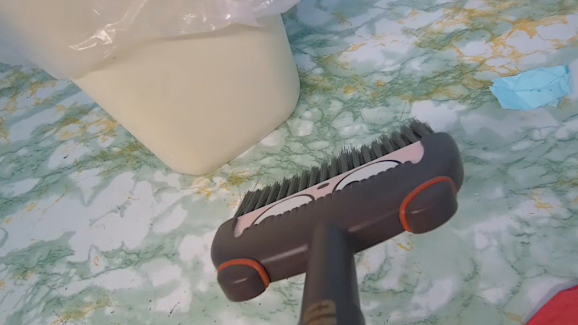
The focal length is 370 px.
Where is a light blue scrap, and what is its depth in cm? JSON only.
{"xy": [533, 87], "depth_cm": 35.7}
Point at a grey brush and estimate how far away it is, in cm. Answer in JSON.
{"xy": [335, 201], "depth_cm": 15.8}
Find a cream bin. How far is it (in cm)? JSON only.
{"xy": [119, 3], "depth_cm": 23.3}
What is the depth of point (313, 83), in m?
0.452
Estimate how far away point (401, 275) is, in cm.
31.2
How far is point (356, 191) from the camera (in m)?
0.158
